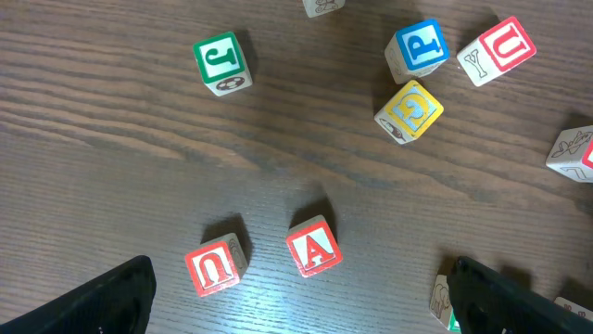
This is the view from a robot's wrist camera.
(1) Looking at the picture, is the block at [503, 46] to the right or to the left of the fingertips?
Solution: right
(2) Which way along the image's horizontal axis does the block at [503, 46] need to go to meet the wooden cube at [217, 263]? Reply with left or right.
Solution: left
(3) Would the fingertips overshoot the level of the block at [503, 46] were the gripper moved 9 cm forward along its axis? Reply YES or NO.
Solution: NO
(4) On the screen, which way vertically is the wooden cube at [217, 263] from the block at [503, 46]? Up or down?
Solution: down
